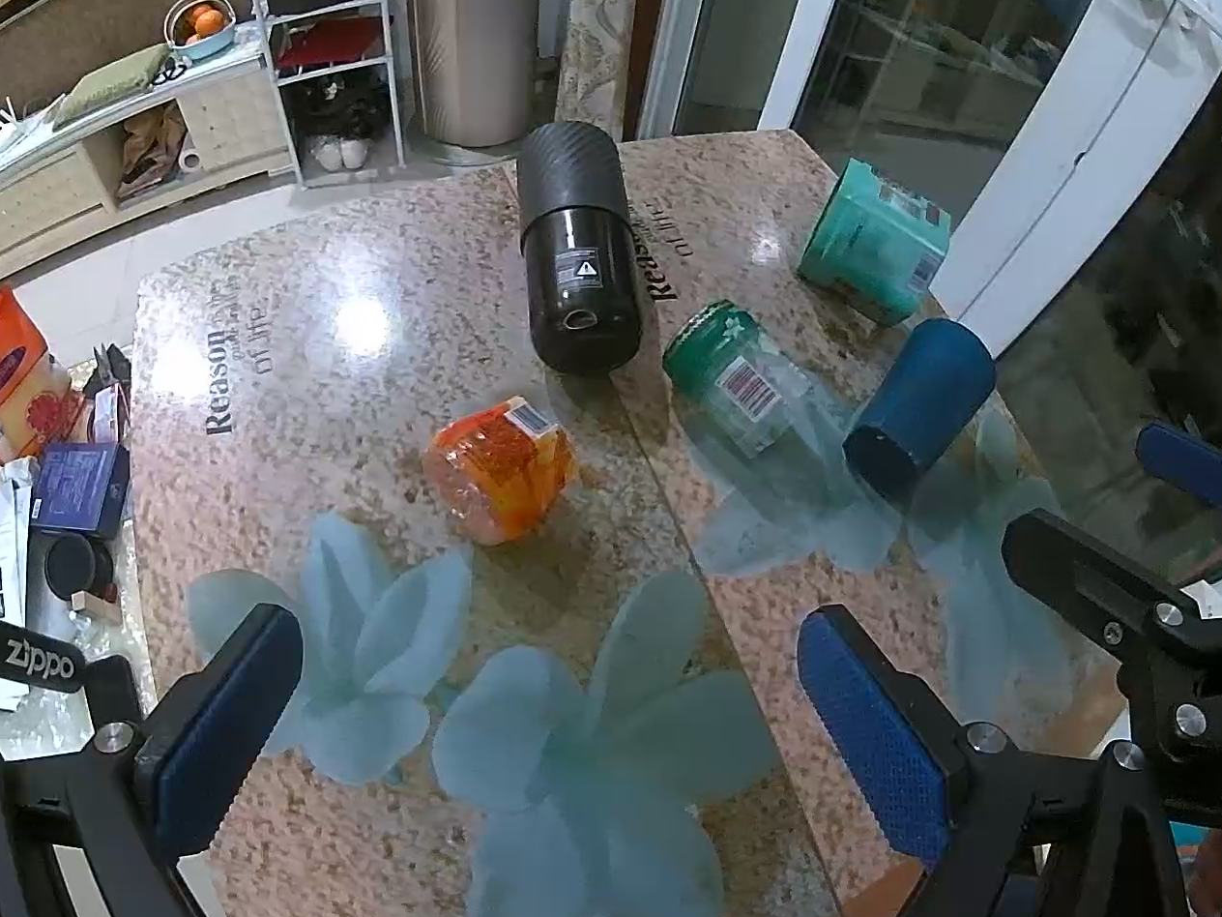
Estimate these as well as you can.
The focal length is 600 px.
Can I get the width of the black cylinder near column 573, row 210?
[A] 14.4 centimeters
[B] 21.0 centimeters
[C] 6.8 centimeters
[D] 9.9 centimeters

C

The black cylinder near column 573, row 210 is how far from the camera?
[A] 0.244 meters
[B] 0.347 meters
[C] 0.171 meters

B

